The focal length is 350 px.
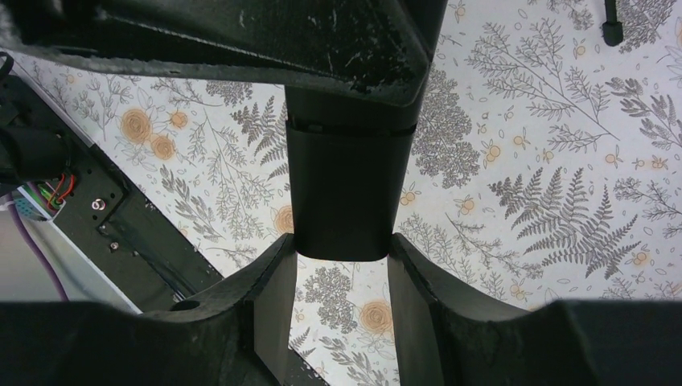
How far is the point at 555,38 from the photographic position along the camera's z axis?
324 millimetres

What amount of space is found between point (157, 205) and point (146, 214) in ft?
0.06

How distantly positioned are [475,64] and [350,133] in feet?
0.94

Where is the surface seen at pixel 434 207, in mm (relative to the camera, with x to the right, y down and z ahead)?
(96, 11, 369)

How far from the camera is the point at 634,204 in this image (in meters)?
0.34

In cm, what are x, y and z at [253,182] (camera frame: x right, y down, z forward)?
(-10.2, -1.7, 39.4)

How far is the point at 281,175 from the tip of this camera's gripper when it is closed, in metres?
0.25

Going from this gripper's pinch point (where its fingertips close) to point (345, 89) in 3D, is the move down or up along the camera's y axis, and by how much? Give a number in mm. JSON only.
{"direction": "up", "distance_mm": 43}

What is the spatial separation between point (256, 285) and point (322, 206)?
0.142ft

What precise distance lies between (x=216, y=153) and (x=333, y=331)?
24.8 cm

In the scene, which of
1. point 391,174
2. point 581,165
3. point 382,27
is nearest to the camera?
point 382,27

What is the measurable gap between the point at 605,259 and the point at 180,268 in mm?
476

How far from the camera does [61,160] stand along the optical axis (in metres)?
0.40

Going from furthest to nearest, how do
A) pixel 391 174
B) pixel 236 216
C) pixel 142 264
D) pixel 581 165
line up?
pixel 142 264 > pixel 236 216 > pixel 581 165 > pixel 391 174

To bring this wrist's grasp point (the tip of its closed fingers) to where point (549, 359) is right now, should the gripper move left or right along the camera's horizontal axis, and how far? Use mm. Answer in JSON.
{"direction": "right", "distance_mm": 19}

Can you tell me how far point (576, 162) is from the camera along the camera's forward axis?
340 millimetres

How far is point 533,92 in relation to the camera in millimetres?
335

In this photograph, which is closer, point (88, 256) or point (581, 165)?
point (581, 165)

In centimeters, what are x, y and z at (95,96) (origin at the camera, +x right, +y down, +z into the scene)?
(-29.3, -11.8, 40.4)

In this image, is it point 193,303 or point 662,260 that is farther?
point 662,260

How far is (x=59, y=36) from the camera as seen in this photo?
0.212ft

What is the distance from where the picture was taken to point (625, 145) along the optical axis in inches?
13.03

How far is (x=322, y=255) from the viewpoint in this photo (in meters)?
0.14

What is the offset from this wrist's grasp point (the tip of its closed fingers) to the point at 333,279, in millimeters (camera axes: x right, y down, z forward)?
(-12, 77, 251)

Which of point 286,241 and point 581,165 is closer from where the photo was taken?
point 286,241

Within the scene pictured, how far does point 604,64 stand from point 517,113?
8.6 cm

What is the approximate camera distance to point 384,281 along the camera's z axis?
0.09 metres
